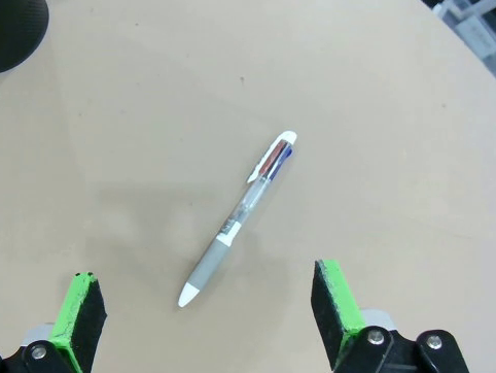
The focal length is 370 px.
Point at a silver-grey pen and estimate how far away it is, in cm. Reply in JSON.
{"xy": [239, 221], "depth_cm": 24.4}
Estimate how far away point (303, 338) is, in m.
0.25
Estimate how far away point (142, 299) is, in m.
0.24
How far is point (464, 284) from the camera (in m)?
0.28
